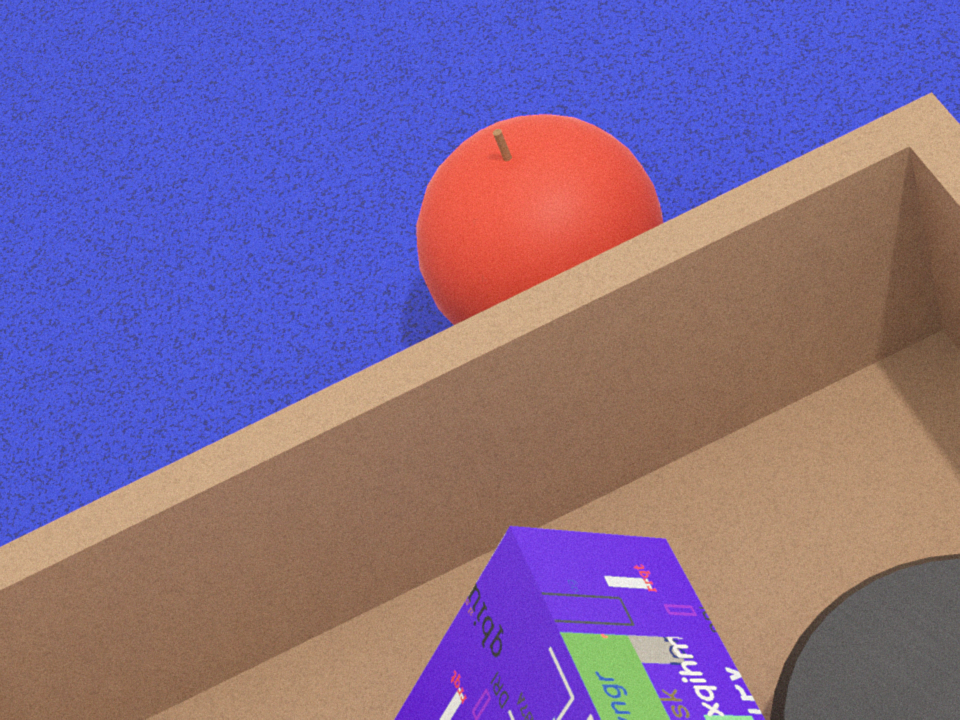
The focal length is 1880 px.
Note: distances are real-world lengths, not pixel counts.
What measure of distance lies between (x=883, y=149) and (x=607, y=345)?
8.4 cm

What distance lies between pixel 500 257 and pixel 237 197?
0.164 metres

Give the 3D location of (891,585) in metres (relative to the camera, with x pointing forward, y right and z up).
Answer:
(0.430, 0.094, -0.052)

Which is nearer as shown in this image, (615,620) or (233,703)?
(615,620)

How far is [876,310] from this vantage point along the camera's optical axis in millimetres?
501

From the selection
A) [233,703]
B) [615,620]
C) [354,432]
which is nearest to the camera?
[615,620]

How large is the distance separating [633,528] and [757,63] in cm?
18.3

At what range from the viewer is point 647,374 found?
48.7 cm

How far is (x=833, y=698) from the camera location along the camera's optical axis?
416mm

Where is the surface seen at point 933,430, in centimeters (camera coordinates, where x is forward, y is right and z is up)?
(49.6, 12.0, -1.9)

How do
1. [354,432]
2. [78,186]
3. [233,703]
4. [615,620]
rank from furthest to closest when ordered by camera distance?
1. [78,186]
2. [233,703]
3. [354,432]
4. [615,620]

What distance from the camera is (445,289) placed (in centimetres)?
52.4

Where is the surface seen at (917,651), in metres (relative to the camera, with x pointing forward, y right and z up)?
(0.417, 0.097, -0.065)

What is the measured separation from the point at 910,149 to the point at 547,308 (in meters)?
0.098

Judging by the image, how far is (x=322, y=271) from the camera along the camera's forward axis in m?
0.609

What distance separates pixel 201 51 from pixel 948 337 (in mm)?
320

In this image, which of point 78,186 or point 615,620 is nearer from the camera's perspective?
point 615,620

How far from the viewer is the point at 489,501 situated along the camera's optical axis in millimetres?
500

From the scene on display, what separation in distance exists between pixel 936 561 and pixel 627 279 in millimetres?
101

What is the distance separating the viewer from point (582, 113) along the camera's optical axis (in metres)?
0.619

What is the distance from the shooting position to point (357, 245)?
24.08 inches

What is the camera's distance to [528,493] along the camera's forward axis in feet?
1.651
